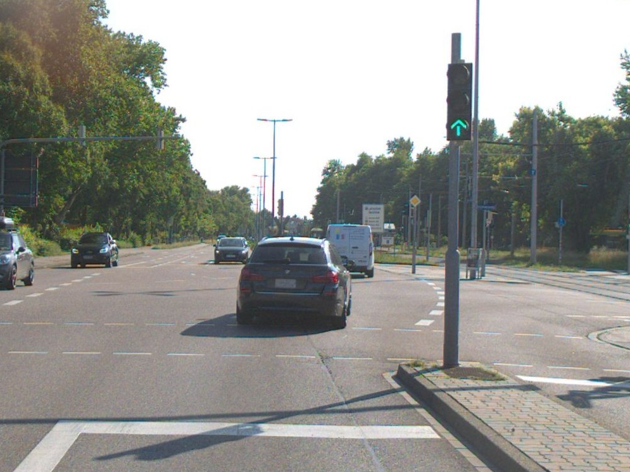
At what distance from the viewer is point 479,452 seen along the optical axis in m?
7.34

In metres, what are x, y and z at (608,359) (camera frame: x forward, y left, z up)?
(14.31, -3.97, -1.61)

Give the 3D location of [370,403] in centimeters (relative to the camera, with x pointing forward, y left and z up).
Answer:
(945, -50, -146)

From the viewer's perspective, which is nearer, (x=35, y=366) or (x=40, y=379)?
(x=40, y=379)

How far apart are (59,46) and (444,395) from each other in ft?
155

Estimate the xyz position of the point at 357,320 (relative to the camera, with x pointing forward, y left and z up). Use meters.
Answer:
(18.80, -0.77, -1.47)

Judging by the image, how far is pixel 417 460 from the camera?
7.06 meters

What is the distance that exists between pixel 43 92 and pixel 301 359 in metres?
38.6

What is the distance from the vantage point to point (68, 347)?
13375mm

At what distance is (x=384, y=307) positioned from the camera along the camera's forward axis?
22577 mm

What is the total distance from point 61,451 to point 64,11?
49.1 m

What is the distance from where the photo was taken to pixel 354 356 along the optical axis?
13.1 m

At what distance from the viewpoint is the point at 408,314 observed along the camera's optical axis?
2082 cm

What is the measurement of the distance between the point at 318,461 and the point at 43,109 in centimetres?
4186

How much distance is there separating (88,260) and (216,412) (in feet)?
134

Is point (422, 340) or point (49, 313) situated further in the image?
point (49, 313)

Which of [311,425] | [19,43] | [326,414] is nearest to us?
[311,425]

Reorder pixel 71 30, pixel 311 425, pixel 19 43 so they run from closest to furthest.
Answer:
pixel 311 425 → pixel 19 43 → pixel 71 30

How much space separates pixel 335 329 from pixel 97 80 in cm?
4009

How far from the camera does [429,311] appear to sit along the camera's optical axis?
21.8m

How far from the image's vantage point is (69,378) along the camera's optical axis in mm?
10492

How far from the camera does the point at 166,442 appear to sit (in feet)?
24.3

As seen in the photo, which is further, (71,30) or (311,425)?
(71,30)
